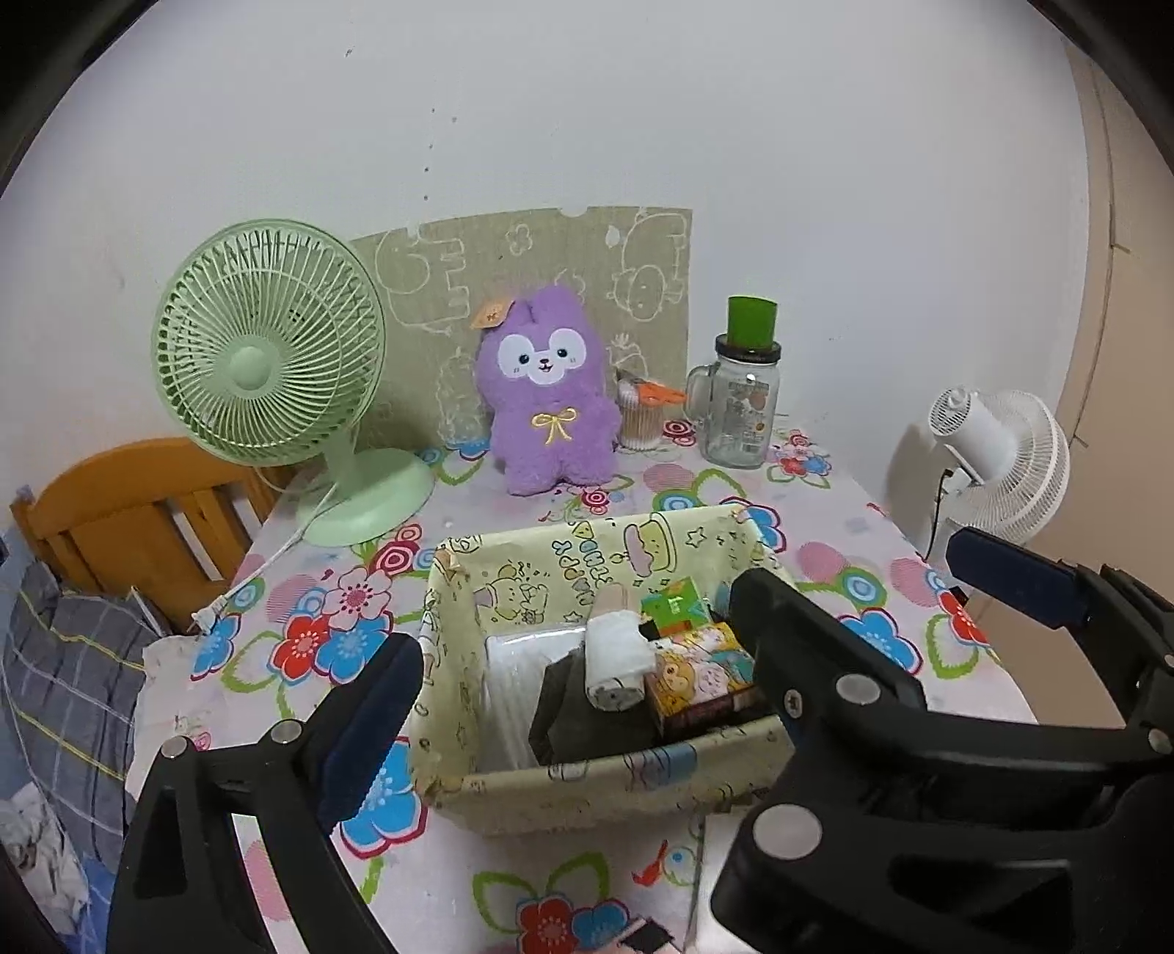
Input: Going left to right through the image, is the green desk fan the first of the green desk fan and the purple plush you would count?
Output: yes
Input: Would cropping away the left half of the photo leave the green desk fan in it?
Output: no
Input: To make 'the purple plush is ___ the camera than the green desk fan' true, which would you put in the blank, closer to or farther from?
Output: farther from
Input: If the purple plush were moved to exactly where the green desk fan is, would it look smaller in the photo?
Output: no
